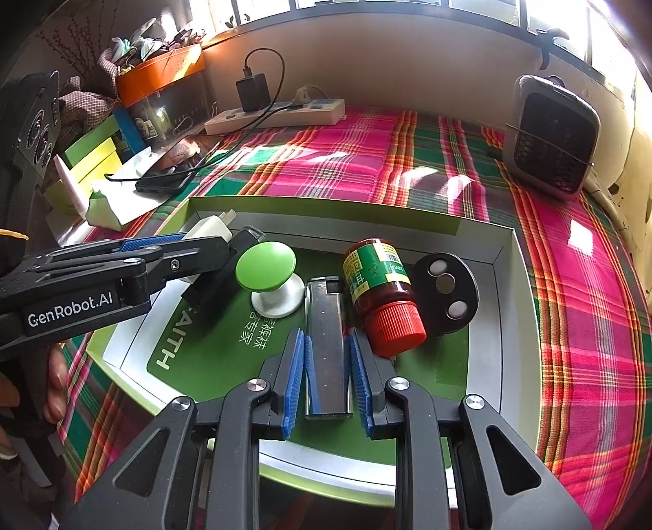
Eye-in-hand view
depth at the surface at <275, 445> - 3.9in
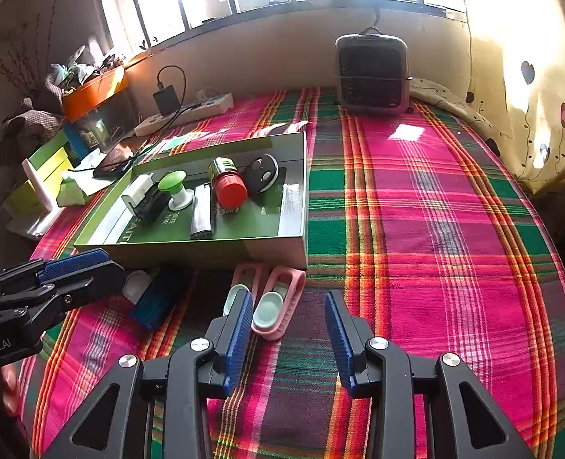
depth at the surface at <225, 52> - 18.8in
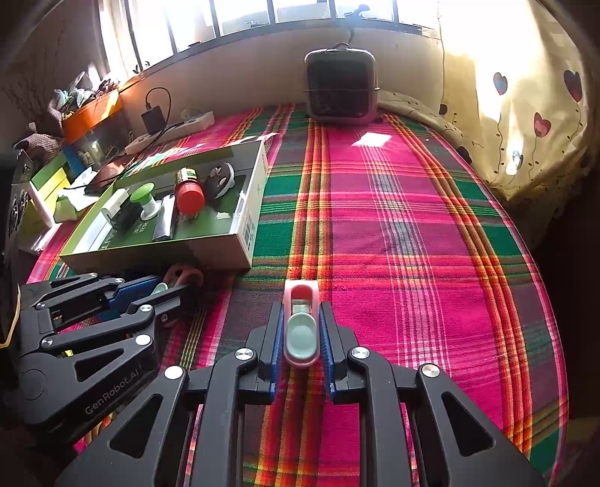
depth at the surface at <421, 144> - 10.9in
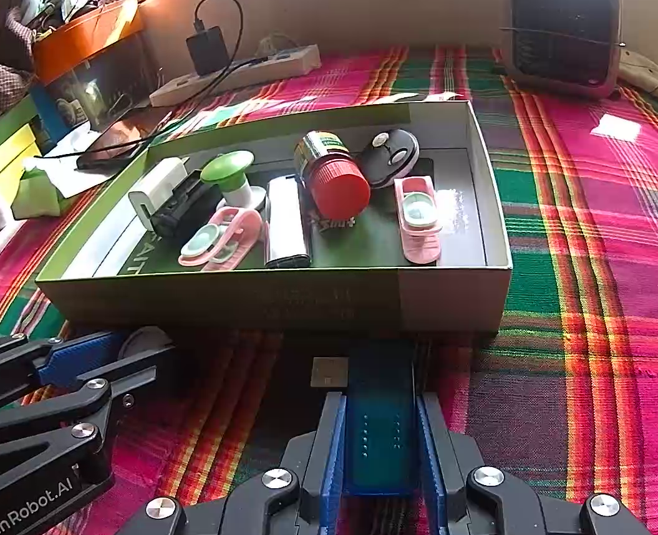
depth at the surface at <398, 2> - 17.7in
